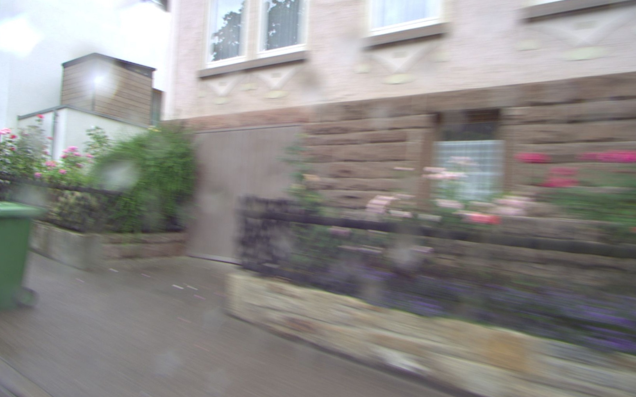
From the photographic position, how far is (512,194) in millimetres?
3807

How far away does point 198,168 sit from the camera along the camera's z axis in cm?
708

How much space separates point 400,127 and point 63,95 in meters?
12.3

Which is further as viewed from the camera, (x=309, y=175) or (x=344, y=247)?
(x=309, y=175)

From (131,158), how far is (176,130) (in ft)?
3.29

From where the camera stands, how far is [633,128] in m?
4.22

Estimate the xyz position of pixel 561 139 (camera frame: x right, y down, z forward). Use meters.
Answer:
(2.75, -0.64, 4.51)

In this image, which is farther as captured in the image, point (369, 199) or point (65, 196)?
point (65, 196)

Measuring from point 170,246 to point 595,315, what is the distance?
6.24 metres

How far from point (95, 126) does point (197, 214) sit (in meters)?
6.10

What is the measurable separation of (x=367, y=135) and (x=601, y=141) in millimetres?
2654

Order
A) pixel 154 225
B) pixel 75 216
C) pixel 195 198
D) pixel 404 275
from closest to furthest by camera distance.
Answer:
pixel 404 275 → pixel 75 216 → pixel 154 225 → pixel 195 198

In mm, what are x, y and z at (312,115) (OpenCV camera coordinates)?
(-92, -1235, 6026)

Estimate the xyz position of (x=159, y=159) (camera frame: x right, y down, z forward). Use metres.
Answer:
(-2.76, -0.66, 6.61)

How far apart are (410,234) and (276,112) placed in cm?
364

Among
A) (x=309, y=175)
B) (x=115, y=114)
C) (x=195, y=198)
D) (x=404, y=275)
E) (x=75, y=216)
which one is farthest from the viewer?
(x=115, y=114)

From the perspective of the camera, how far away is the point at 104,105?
11.9 m

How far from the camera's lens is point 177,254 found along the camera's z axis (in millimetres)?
7048

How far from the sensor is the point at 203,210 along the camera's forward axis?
6.97 meters

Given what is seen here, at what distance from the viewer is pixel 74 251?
5636mm

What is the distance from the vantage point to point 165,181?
6.53 metres

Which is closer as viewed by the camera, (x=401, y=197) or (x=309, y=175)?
(x=401, y=197)

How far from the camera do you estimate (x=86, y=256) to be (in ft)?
18.3
